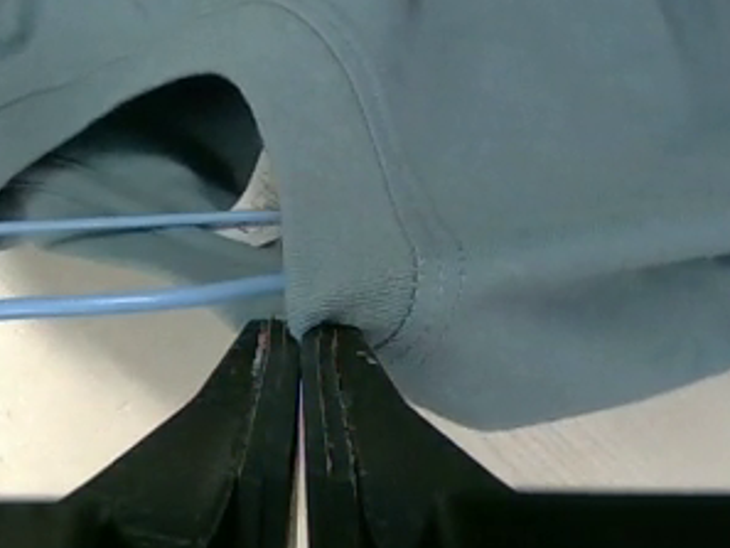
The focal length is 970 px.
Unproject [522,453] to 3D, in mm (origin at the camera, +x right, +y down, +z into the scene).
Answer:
(64, 73, 409)

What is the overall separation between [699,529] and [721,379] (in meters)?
0.40

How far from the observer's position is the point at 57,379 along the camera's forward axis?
1.312ft

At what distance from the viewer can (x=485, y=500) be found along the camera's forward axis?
0.04m

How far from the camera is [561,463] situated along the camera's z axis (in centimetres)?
41.0

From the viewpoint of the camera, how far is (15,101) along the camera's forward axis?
12.22 inches

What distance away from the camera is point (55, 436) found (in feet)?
1.31

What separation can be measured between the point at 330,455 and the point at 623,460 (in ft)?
1.13

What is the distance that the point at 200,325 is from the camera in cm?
40.4

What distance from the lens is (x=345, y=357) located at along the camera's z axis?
0.396 ft

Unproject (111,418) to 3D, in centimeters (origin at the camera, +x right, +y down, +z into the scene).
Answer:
(-10.5, 6.0, 40.1)

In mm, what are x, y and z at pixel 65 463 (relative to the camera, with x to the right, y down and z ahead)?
(-125, 78, 400)

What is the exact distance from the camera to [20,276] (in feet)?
1.31

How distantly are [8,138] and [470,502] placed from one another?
0.972ft

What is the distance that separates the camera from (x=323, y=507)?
80mm
